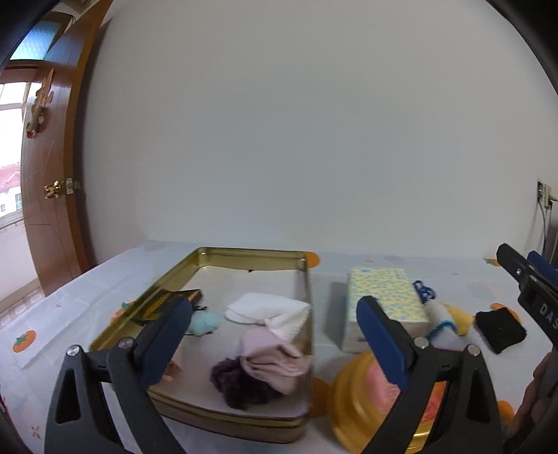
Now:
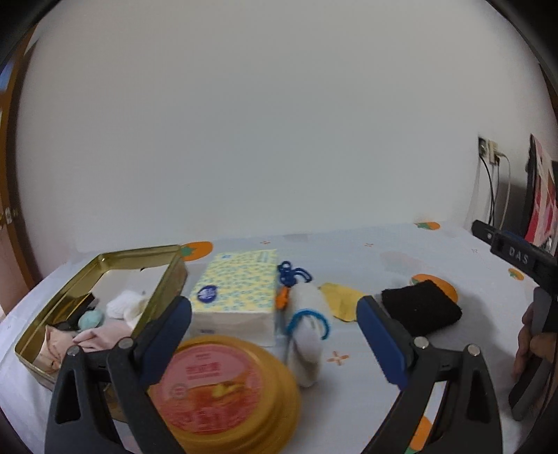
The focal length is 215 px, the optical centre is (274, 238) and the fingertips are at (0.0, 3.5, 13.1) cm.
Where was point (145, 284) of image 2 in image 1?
[263, 287]
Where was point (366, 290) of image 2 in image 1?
[463, 312]
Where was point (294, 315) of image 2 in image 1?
[438, 326]
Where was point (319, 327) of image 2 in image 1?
[453, 335]
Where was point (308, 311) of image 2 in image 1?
[448, 322]
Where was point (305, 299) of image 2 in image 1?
[443, 313]
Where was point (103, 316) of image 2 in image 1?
[222, 319]
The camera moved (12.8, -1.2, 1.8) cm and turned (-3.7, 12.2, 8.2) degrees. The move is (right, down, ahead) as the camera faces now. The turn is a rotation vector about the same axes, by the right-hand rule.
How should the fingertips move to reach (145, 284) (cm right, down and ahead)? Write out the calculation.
Same point in image 1: (263, 287)
Lens distortion: too large to triangulate
Estimated depth ≈ 28.9 cm
Right of the camera ≈ -20.4 cm
Down from the camera ≈ 7.2 cm
From the fingertips = (right, down, depth) − fingertips = (-20.4, 7.2, 28.9) − (0.0, 3.5, 13.1) = (-20.4, 3.7, 15.8) cm
Between the fingers? no
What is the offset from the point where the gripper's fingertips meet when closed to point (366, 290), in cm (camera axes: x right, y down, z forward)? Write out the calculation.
Same point in image 1: (463, 312)
Lens distortion: too large to triangulate
Estimated depth ≈ 27.6 cm
Right of the camera ≈ 12.9 cm
Down from the camera ≈ 7.4 cm
From the fingertips = (right, down, depth) − fingertips = (12.9, 7.4, 27.6) − (0.0, 3.5, 13.1) = (12.9, 3.9, 14.5) cm
Between the fingers? no
